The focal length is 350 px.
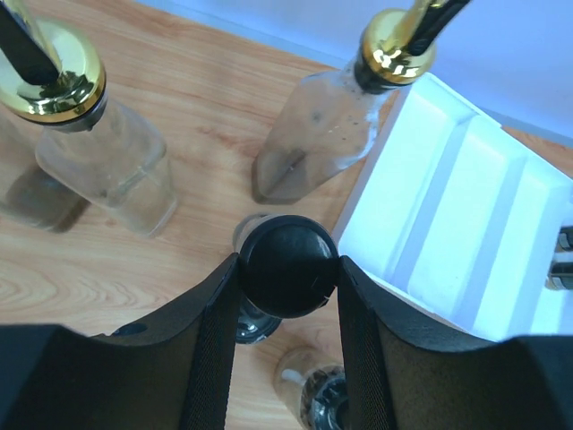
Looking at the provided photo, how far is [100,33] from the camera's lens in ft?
1.242

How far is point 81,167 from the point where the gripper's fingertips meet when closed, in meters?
0.115

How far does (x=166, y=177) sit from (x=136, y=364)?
212 millimetres

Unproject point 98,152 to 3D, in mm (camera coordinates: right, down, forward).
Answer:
(-93, -31, 165)

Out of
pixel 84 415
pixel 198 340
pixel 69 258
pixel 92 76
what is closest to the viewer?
pixel 84 415

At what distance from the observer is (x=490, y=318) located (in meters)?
0.451

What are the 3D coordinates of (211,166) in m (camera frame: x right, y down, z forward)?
(-0.090, -0.057, 0.389)

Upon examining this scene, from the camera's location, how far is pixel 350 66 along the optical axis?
182 mm

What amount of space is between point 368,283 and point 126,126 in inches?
5.59

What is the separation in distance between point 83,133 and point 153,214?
0.151 meters

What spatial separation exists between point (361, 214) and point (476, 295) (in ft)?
0.619

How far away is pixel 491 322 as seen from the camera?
451 millimetres

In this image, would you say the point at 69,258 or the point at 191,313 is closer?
the point at 191,313

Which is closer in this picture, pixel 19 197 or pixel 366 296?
pixel 366 296

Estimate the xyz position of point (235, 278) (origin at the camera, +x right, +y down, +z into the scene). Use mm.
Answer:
(-21, 22, 129)

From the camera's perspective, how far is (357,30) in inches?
16.54

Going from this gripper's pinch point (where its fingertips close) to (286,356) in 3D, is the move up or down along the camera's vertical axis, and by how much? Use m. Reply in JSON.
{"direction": "down", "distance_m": 0.129}

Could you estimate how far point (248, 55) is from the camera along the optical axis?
1.387 ft

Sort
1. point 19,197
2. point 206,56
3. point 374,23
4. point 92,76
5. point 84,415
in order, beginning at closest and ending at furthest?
point 84,415 < point 92,76 < point 374,23 < point 19,197 < point 206,56

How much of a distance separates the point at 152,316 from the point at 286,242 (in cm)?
6.2

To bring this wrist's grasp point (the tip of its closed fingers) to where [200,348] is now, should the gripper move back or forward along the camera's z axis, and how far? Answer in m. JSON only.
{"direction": "back", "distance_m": 0.069}

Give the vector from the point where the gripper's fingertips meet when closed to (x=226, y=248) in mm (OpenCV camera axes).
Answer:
(-70, 13, 231)

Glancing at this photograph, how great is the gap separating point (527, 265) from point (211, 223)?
0.432 m

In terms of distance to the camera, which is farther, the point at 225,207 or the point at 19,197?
the point at 225,207

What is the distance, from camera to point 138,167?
0.620 feet

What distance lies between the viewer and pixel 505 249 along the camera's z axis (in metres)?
0.476

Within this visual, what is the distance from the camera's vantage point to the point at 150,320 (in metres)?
0.081
